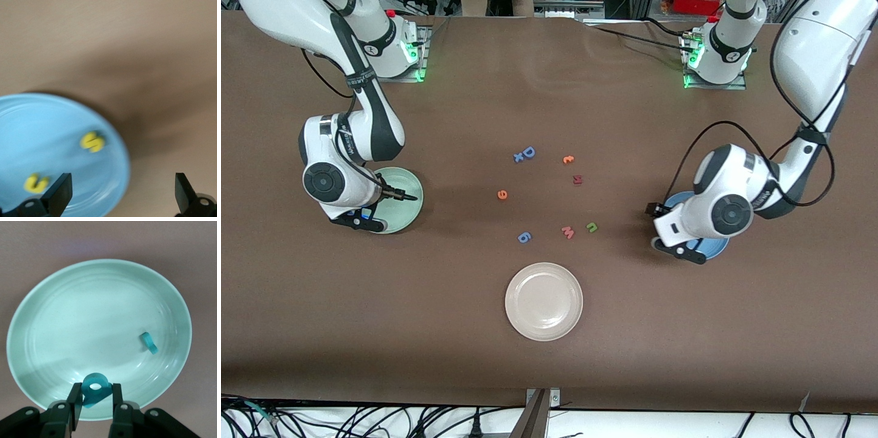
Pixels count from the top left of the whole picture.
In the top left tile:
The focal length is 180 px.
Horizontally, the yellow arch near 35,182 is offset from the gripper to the left.
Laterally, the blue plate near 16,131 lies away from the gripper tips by 12.6 centimetres to the left.
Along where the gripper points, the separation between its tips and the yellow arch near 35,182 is 5.5 centimetres.
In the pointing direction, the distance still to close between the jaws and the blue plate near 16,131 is 3.7 centimetres.
